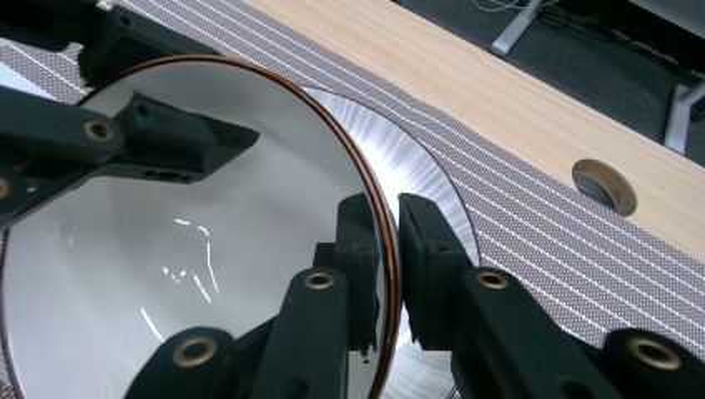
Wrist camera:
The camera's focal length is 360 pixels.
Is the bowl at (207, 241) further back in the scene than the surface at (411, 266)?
Yep
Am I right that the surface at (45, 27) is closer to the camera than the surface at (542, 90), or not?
Yep
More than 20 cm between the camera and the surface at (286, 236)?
Nope
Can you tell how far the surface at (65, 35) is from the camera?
9.1 cm
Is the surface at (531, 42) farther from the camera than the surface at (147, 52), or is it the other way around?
The surface at (531, 42)
